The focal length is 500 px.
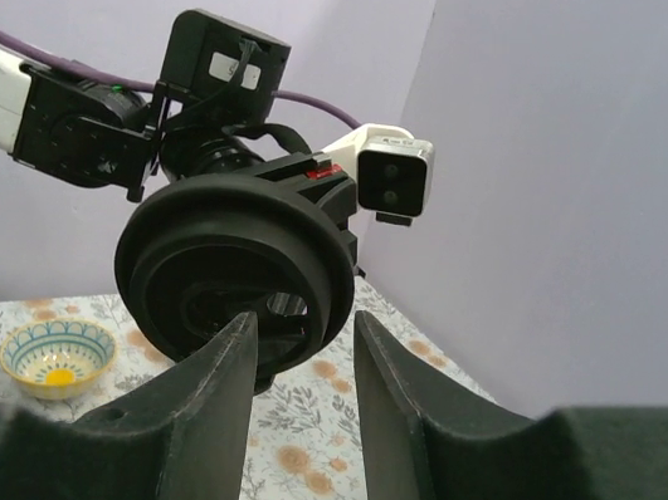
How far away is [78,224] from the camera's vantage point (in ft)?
2.370

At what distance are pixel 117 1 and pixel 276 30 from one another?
231 mm

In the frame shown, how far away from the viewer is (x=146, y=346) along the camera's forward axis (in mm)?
672

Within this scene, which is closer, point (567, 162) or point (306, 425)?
point (306, 425)

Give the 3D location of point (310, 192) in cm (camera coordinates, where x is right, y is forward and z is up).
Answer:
(-1.2, 24.8, 2.8)

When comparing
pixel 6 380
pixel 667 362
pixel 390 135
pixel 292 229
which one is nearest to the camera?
pixel 292 229

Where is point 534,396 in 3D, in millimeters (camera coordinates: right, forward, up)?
(302, 755, -222)

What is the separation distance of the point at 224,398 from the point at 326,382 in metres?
0.640

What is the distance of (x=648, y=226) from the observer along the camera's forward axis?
63.2 centimetres

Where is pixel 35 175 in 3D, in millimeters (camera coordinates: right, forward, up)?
(-411, 659, 103)

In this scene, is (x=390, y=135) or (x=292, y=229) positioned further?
(x=390, y=135)

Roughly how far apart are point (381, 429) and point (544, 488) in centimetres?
5.5

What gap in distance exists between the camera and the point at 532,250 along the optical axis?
0.757 metres

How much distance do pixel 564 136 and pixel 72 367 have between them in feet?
2.386

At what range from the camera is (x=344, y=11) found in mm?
798

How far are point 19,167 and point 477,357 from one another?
2.464 ft

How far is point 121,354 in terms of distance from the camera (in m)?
0.643

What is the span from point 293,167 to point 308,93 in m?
0.618

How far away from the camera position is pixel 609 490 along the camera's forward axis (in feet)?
0.101

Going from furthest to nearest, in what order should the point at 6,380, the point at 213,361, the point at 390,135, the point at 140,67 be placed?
the point at 140,67 > the point at 6,380 > the point at 390,135 > the point at 213,361

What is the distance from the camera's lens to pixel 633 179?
64.6 centimetres

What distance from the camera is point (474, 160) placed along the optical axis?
840 millimetres
